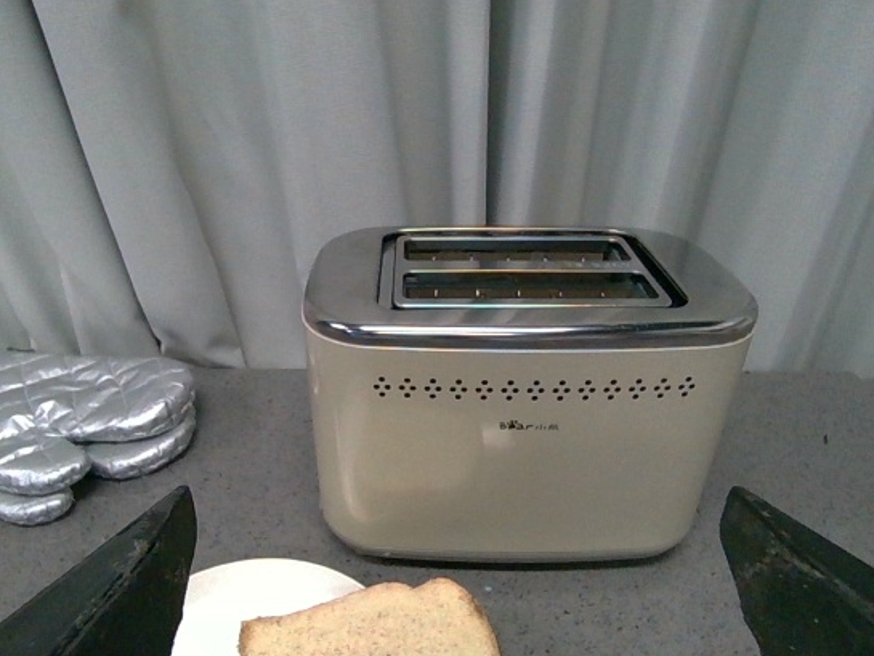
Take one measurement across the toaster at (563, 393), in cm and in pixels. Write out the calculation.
Actual size ≈ 23.1 cm
Edge pixels: (310, 393), (732, 393)
Apparent size = 732 - 310 = 422 px
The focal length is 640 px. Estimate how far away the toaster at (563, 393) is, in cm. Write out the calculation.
Depth = focal length · actual size / apparent size = 640 · 23.1 / 422 = 35.0 cm
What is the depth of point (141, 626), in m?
0.08
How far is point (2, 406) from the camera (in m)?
0.52
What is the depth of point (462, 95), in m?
0.50
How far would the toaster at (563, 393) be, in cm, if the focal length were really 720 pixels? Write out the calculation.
Depth = focal length · actual size / apparent size = 720 · 23.1 / 422 = 39.4 cm
